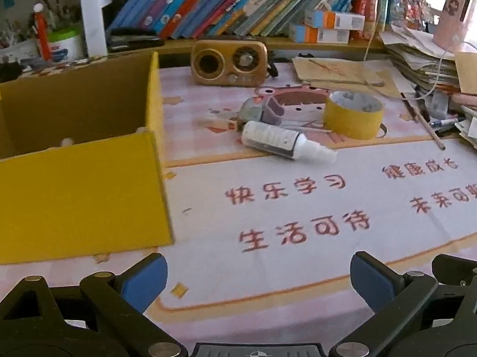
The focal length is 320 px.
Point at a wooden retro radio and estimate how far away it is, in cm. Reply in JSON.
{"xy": [229, 63], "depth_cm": 53.6}
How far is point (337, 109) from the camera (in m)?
0.433
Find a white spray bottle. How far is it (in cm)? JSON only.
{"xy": [284, 142], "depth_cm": 37.5}
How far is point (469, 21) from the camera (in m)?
0.560
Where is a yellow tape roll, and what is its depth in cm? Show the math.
Pixel: (353, 115)
Edges: (324, 108), (382, 120)
Size in the image = sqrt((382 - 324)**2 + (120 - 108)**2) = 59 px
True size ~ 8.6 cm
Depth = focal length * true size / size in the image = 320 * 8.6 / 59 = 46.6 cm
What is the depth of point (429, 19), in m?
0.724
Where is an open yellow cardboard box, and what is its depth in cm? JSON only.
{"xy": [57, 184], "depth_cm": 20.4}
